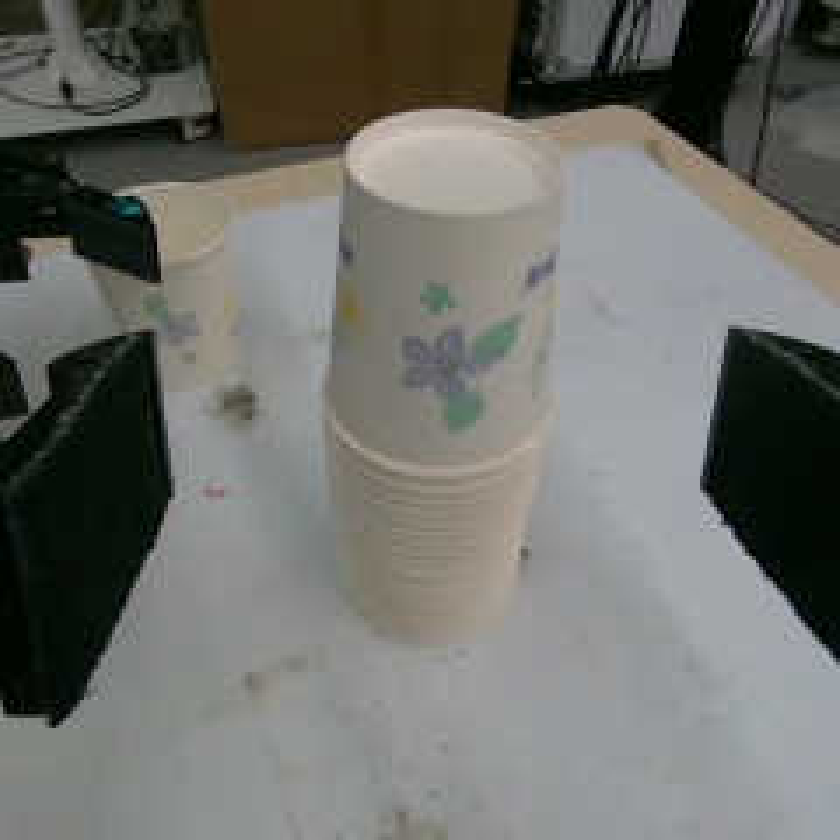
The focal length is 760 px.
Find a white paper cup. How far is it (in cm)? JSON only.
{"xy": [183, 306], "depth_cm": 34.6}
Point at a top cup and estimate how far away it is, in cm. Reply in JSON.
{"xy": [453, 187], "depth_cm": 18.4}
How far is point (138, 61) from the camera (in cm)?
207.2
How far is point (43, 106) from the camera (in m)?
1.932
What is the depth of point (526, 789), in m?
0.251
